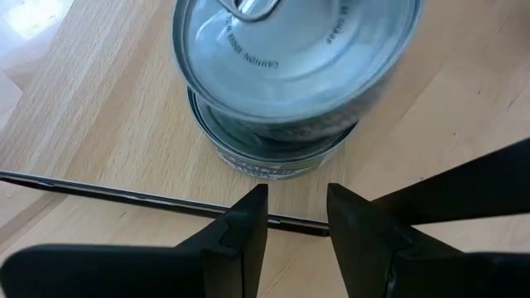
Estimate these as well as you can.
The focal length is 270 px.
how far left-right is the round tin at (267, 158) relative to the hand
0.010 m left

Would the round tin at (267, 158) remain out ahead of the end effector after it moves 0.01 m forward? Reply YES or NO.
YES

